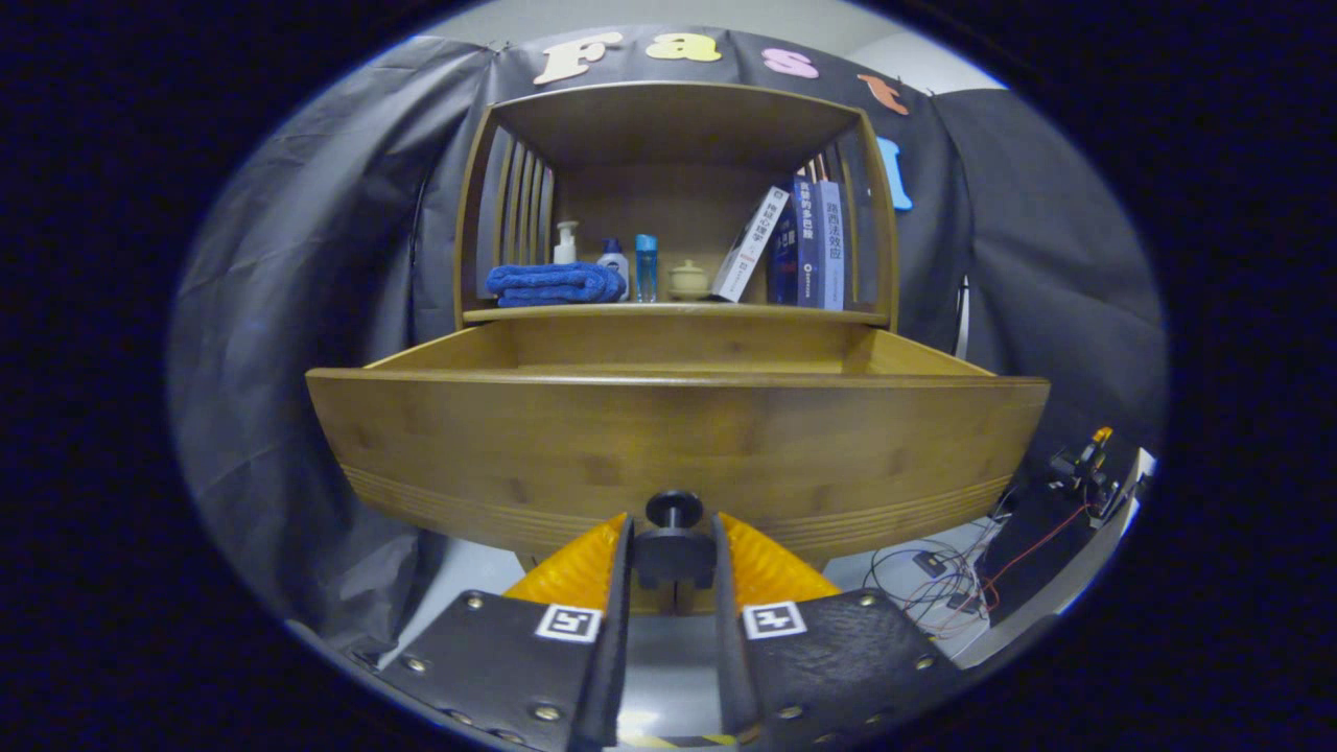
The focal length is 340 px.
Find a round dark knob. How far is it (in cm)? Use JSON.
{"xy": [675, 508], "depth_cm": 14.8}
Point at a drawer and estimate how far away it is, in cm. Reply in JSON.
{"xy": [513, 431], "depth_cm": 14.7}
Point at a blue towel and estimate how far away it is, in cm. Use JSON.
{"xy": [555, 283], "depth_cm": 39.6}
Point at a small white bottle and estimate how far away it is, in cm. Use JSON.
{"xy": [610, 241], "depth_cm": 59.2}
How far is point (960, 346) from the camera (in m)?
0.870
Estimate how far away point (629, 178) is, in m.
0.606
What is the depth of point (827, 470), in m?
0.152
